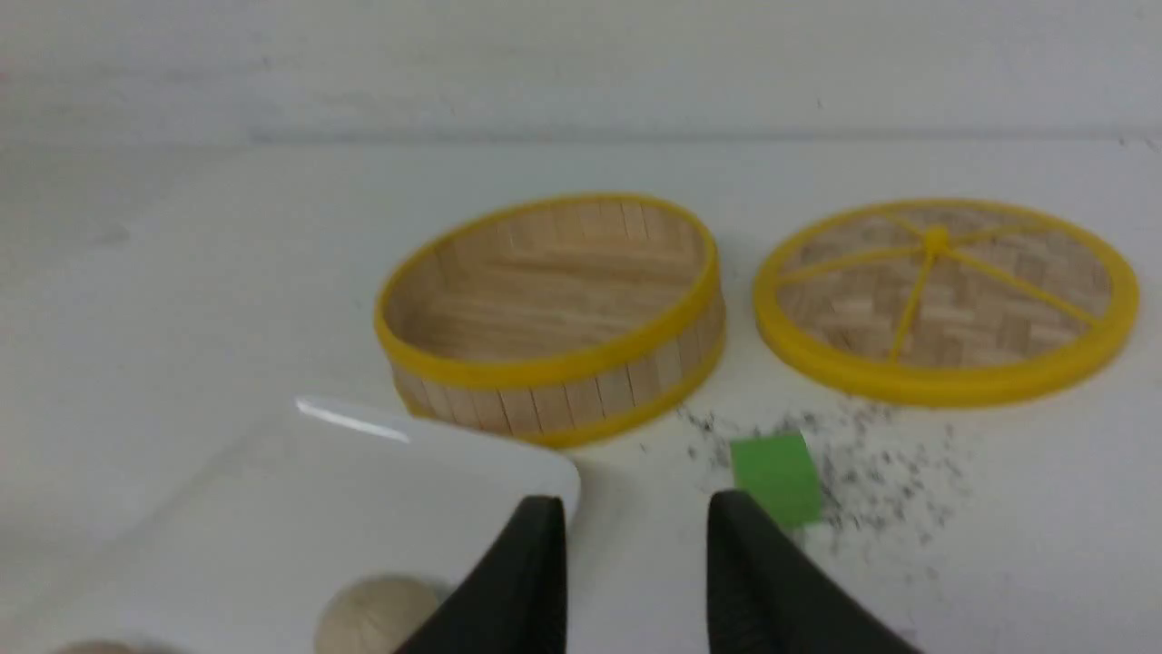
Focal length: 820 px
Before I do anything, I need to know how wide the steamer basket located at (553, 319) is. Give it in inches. 7.9 inches.
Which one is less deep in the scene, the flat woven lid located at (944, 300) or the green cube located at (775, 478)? The green cube.
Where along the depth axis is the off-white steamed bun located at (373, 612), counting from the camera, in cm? 34.2 centimeters.
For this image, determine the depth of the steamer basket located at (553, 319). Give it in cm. 54.5 centimeters.
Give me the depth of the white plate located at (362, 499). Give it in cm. 46.0 centimeters.
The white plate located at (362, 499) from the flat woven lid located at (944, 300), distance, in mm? 350 millimeters.
